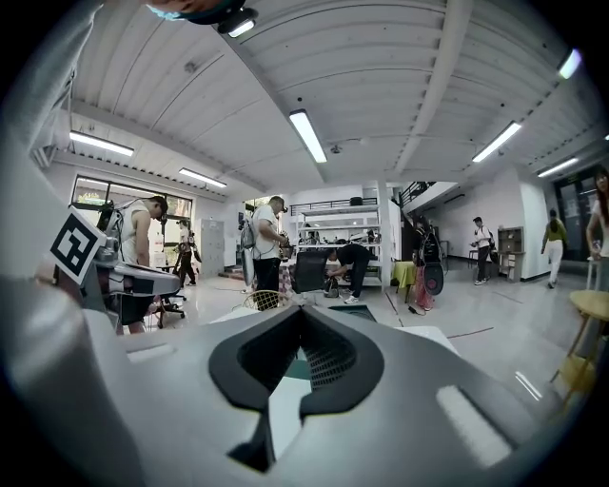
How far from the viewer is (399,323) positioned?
1554 mm

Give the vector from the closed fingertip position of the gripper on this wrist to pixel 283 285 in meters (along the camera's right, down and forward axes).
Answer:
(-0.272, 0.633, 1.876)

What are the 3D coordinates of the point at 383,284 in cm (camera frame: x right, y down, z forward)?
(186.1, 107.7, 294.5)

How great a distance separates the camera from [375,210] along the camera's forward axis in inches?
131.17

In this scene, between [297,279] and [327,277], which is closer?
[297,279]

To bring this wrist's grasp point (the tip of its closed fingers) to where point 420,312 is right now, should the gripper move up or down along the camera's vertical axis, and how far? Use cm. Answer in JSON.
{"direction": "down", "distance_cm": 110.3}

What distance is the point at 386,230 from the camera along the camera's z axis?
3.10 meters

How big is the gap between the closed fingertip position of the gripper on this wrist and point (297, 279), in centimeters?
188.4

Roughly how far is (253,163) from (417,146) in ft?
10.96

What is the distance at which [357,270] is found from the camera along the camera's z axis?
7.995 ft

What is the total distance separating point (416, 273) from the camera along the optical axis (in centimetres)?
199.9

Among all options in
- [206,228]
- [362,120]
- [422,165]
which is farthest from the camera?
[206,228]

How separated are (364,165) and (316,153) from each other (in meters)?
1.67

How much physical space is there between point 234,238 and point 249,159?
3302 millimetres

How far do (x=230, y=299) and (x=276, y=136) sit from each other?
3126mm

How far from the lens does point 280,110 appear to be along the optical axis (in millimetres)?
1384

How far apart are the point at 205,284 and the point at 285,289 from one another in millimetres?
2648

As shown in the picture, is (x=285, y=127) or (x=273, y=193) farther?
(x=273, y=193)

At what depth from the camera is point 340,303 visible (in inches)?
92.11

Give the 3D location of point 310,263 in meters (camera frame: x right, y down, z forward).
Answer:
(0.112, 0.362, 1.968)

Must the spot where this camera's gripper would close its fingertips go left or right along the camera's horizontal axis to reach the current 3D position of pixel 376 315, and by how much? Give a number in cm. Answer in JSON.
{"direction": "right", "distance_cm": 111.0}

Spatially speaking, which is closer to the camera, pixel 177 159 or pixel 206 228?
pixel 177 159

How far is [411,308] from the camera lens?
71.65 inches

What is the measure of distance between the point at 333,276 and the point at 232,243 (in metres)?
4.07

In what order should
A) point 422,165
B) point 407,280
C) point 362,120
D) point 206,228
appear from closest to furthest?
point 362,120
point 407,280
point 422,165
point 206,228

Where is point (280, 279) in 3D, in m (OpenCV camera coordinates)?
(-0.322, 0.594, 2.006)

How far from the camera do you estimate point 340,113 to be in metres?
1.66
